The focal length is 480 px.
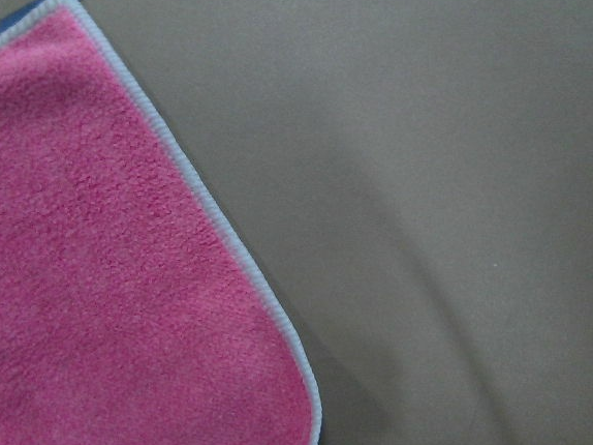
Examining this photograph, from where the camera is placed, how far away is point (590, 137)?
0.642 ft

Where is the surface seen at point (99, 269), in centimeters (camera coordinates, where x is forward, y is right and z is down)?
(19.9, -8.2, 2.0)

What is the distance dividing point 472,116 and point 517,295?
0.248 ft

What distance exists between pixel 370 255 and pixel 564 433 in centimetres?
10.7

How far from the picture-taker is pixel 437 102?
19.8cm

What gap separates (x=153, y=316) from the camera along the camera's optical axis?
0.650 feet

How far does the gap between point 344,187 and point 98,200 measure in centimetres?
10.3

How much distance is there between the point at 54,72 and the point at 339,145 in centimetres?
12.3

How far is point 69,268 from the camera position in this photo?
0.654ft

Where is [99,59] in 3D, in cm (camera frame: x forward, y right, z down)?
(20.2, -8.3, -6.8)

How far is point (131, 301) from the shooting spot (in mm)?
198

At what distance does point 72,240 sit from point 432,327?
15.4 cm

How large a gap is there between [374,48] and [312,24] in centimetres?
2.8

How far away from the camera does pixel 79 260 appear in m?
0.20

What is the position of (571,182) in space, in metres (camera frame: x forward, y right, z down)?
(0.196, 0.113, -0.016)

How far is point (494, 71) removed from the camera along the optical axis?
198mm

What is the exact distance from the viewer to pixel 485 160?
197mm

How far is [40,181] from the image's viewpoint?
7.95 inches
